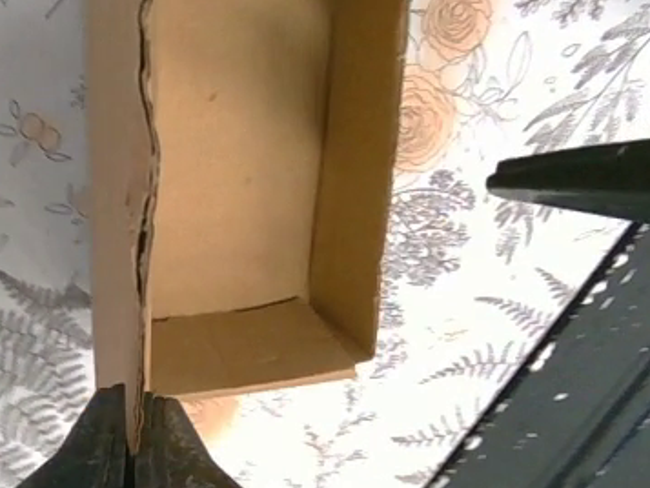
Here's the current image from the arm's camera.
Query: Estimate the distance from the camera to the surface at (354, 51). Roughly is fine. Answer in a sentence.
Result: The distance from the camera to the surface at (354, 51) is 0.29m.
Query: The surface at (42, 192) — depth? Roughly is fine. Answer in a sentence.
Result: Along the camera's viewing axis, the surface at (42, 192) is 0.30m out.
Query: What's the range from the camera to the surface at (517, 443)? Roughly is fine. Answer in a sentence.
Result: In camera coordinates, the surface at (517, 443) has a depth of 0.38m.
Query: What depth would a depth sensor at the camera report for the surface at (607, 385)? Roughly is fine. Tell me briefly.
Result: The surface at (607, 385) appears at a camera distance of 0.38m.
Query: Which has more distance from the camera: the surface at (432, 323) or the surface at (319, 82)? Answer in a sentence.
Result: Of the pair the surface at (319, 82) and the surface at (432, 323), the one farther out is the surface at (432, 323).
Query: what depth is the surface at (539, 13) at
Roughly is fine. Tell me briefly.
Result: The surface at (539, 13) appears at a camera distance of 0.33m.
Query: Could you tell me how far apart the surface at (607, 385) and the surface at (539, 13) really are? Roughly is fine. Answer in a sentence.
Result: The vector from the surface at (607, 385) to the surface at (539, 13) has a length of 0.16m.
